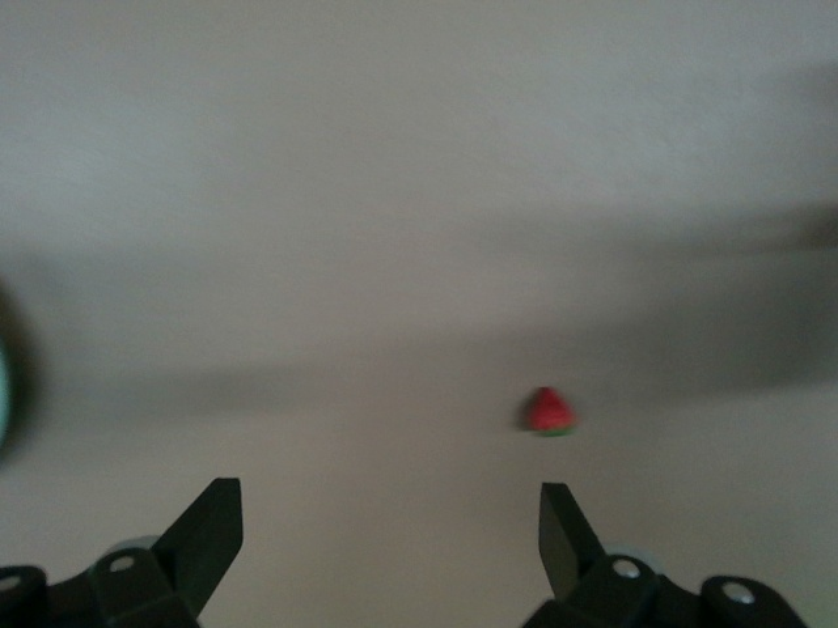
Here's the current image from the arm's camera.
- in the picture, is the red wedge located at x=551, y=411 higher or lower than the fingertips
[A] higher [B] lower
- [A] higher
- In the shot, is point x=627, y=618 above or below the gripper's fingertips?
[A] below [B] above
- [A] below
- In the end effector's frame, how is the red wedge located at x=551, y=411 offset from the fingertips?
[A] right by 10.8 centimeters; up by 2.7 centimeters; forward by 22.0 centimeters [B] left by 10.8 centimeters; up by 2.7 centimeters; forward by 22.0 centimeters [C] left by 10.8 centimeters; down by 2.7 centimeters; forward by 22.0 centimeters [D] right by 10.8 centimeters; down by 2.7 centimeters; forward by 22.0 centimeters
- [D] right by 10.8 centimeters; down by 2.7 centimeters; forward by 22.0 centimeters
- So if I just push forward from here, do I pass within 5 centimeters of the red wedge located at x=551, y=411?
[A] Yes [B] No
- [B] No
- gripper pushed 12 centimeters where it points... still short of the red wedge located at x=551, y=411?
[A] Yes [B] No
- [A] Yes
